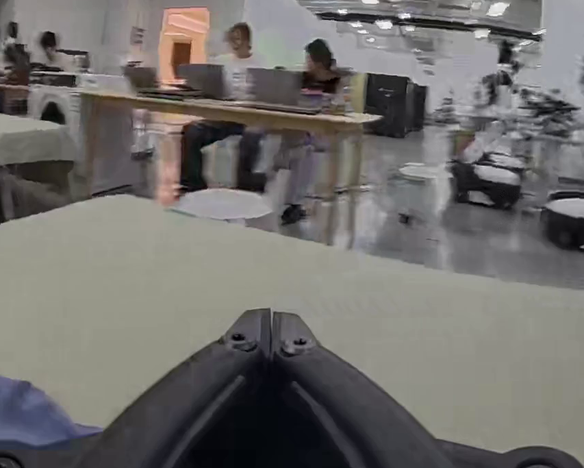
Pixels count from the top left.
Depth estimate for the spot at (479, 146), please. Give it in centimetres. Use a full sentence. From where the picture was taken, the spot at (479, 146) is about 325.6cm away.
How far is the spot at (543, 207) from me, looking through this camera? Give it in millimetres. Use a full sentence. The spot at (543, 207) has a depth from the camera of 2535mm.
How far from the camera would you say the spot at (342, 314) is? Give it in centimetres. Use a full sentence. The depth of the spot at (342, 314) is 68.8cm.
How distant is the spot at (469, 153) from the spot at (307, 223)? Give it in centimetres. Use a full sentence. The vector from the spot at (307, 223) to the spot at (469, 153) has a length of 180.2cm.
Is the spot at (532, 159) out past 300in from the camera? no
